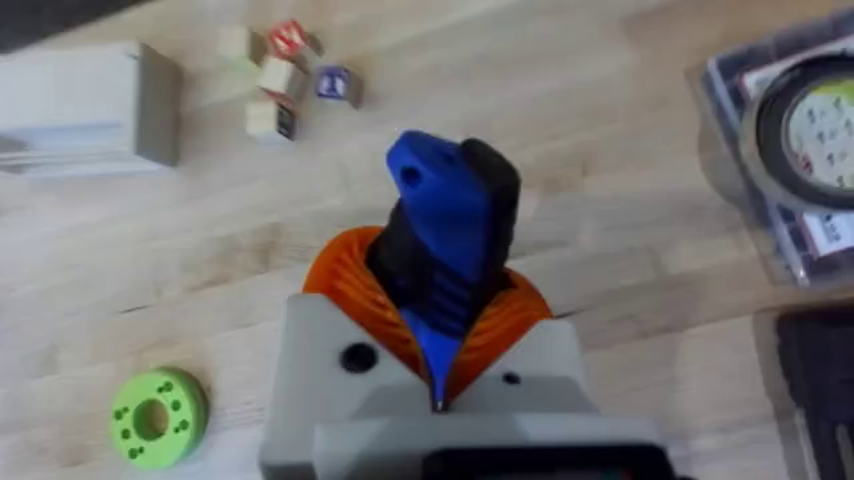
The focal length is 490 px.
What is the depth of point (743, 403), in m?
0.392
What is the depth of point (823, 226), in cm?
36.4
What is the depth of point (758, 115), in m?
0.357
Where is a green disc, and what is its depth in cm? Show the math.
Pixel: (158, 415)
Edges: (111, 418), (206, 418)
Size in pixels = 206 − 111 = 95 px
Real size ≈ 9.3 cm
Distance = focal length × real size / size in pixels = 490 × 9.3 / 95 = 48.0 cm
